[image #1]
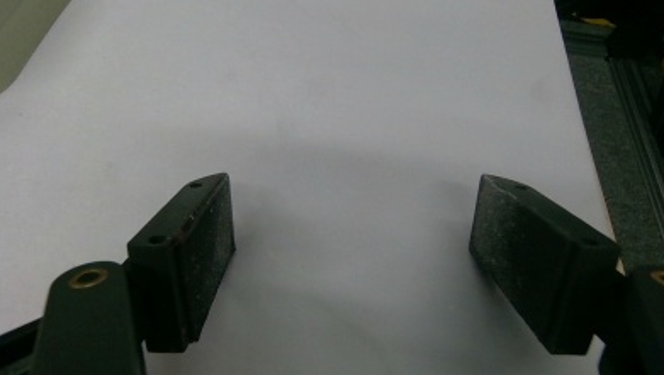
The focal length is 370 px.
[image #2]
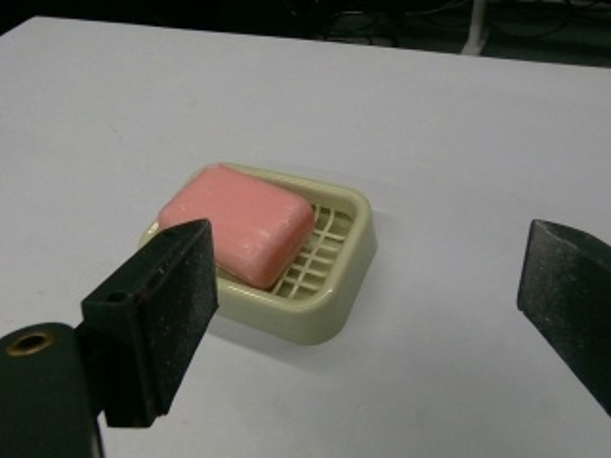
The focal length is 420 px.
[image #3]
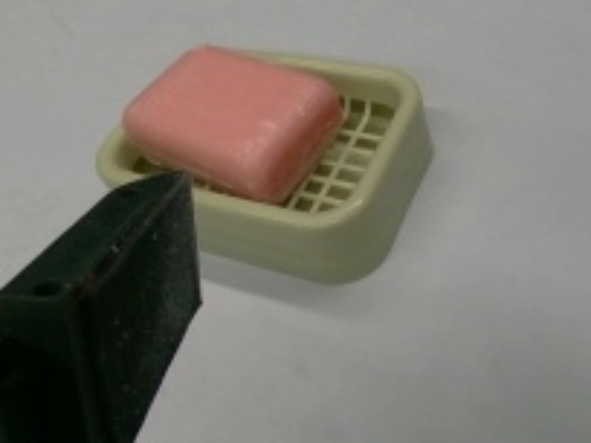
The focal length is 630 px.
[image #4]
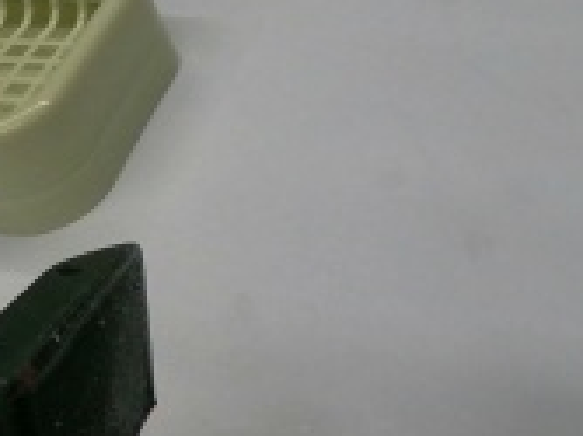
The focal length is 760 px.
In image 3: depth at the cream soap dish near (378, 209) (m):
0.22
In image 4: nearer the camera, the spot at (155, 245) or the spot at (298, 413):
spot at (298, 413)
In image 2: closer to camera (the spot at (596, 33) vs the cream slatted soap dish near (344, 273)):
cream slatted soap dish near (344, 273)
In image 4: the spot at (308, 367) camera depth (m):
0.17
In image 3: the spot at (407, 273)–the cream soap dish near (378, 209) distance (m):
0.03
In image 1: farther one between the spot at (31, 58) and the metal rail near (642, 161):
metal rail near (642, 161)
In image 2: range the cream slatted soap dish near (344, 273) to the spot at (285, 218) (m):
0.04
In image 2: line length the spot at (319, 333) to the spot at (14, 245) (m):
0.24
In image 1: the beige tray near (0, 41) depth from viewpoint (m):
0.12
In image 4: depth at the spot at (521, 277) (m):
0.17
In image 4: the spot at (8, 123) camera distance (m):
0.19
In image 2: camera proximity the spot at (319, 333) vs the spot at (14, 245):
spot at (319, 333)
